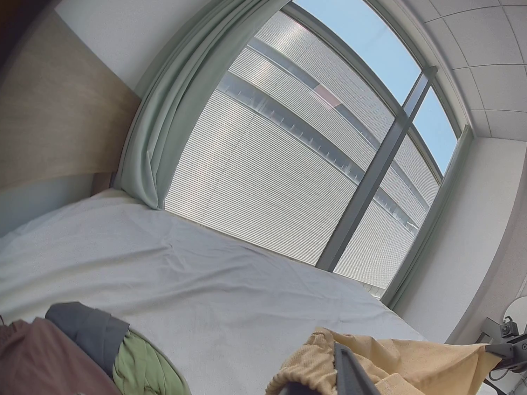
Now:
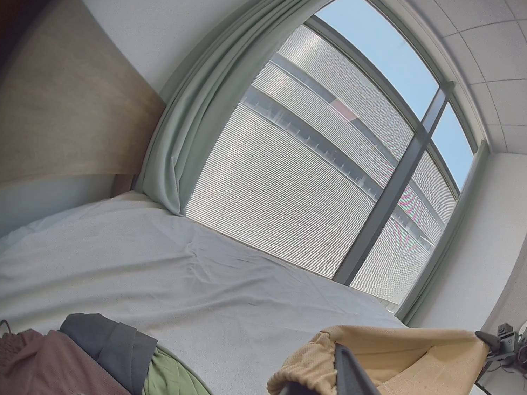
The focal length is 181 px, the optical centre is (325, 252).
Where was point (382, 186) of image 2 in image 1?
[364, 170]
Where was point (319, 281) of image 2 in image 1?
[301, 268]
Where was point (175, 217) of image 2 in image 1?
[153, 211]
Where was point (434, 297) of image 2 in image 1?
[419, 280]
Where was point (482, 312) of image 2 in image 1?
[467, 294]
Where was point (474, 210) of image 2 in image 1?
[458, 194]
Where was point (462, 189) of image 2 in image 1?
[445, 173]
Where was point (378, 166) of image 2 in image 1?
[363, 152]
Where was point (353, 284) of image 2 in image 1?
[337, 270]
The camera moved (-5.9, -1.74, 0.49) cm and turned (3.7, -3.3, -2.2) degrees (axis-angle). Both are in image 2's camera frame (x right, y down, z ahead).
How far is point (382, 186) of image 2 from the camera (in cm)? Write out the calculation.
Match in image 1: (364, 170)
Lens distortion: small
With the camera's turn undone = (364, 170) rotated by (-3.7, 3.3, 2.2) degrees = (377, 184)
Parallax in x = 377 − 382 = -5 px, too small to triangulate
Depth by eye ≈ 152.1 cm
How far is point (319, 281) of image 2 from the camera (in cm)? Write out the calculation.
Match in image 1: (301, 268)
Lens distortion: small
With the camera's turn undone = (301, 268) rotated by (-3.7, 3.3, 2.2) degrees = (311, 279)
Parallax in x = 311 − 319 = -8 px, too small to triangulate
Depth by eye ≈ 120.7 cm
